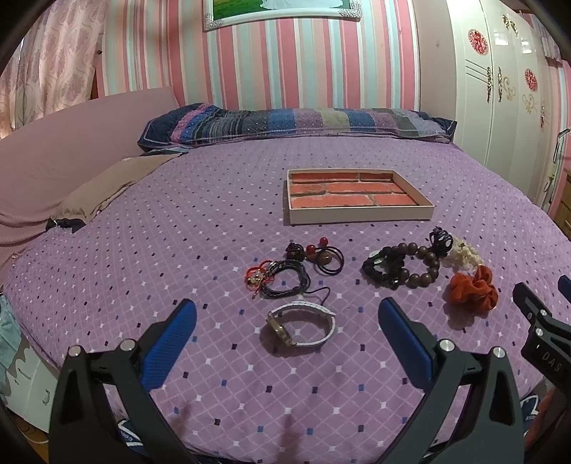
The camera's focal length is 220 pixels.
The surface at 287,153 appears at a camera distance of 89.8 centimeters.
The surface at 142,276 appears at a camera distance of 32.9 centimeters.
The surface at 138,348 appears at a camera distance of 6.2 centimeters.
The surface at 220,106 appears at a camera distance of 170.7 centimeters.
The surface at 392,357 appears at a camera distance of 20.9 centimeters.
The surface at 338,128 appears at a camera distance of 117.8 centimeters.
